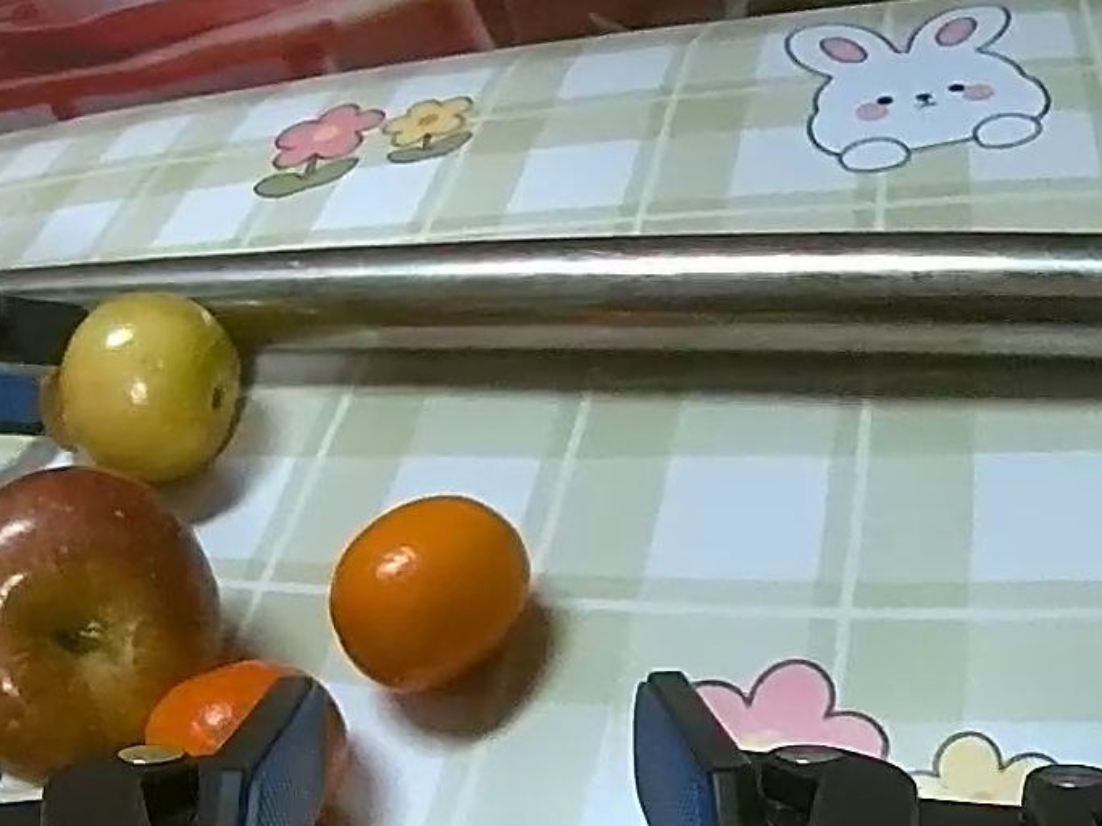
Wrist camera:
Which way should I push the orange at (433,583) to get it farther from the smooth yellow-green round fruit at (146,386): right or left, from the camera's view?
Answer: Right.
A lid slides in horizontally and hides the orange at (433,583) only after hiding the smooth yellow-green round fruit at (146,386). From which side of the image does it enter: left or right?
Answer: Left.
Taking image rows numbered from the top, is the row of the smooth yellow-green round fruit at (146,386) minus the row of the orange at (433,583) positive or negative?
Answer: Negative.
